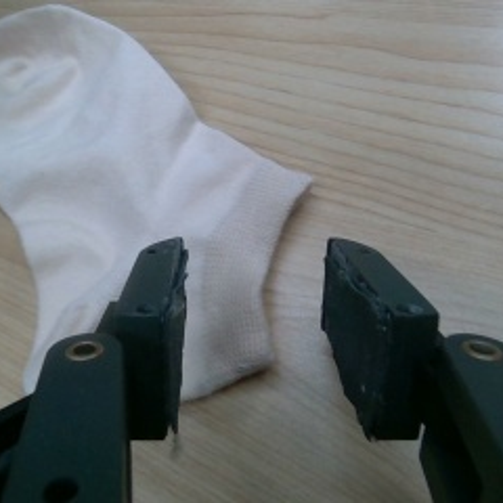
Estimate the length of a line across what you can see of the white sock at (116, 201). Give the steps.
Actual size ≈ 8.9 cm
Endpoints: (18, 228), (269, 161)
Size in pixels = √((269 - 18)² + (228 - 161)²) = 260 px
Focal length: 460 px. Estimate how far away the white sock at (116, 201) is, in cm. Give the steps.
Depth = focal length · actual size / size in pixels = 460 · 8.9 / 260 = 15.7 cm
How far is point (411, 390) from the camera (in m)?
0.073
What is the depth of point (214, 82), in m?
0.176
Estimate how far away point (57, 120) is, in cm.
17.8
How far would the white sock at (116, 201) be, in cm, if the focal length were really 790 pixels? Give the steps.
Depth = focal length · actual size / size in pixels = 790 · 8.9 / 260 = 27.0 cm
